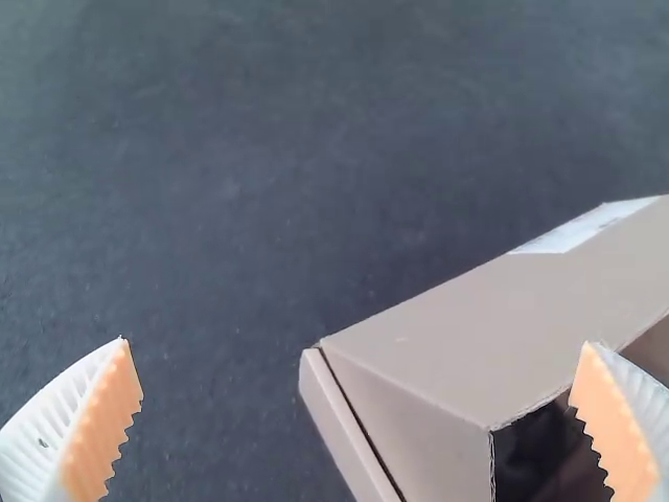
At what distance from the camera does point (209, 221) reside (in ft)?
1.11

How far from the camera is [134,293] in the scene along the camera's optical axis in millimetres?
312

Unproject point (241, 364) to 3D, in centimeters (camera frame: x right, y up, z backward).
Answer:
(-6.5, -5.6, -30.5)

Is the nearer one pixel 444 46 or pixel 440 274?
pixel 440 274

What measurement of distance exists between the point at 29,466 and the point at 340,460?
20.4cm

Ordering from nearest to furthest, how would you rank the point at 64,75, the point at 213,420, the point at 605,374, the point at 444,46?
the point at 605,374 < the point at 213,420 < the point at 64,75 < the point at 444,46

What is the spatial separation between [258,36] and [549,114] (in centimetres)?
23.4

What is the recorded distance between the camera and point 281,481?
281 mm

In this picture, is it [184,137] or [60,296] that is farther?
[184,137]

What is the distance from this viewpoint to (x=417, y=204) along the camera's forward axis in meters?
0.36

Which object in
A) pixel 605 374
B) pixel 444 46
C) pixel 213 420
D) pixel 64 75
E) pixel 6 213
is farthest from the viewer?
pixel 444 46

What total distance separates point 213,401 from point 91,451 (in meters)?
0.20

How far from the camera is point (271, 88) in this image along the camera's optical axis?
0.39 metres

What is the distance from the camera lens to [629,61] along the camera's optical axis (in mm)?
472

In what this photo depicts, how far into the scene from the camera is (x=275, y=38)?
411 millimetres

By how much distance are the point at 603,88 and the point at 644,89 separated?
0.182 feet

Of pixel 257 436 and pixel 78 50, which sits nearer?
pixel 257 436

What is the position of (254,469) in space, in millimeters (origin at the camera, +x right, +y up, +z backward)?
(-56, -109, -282)

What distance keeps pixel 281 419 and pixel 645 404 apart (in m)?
0.23

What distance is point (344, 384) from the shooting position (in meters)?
0.21

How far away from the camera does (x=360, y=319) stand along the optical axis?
0.33 m

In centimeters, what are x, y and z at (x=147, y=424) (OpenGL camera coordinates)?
(-11.5, -8.8, -28.3)

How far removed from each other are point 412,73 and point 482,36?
0.09 m
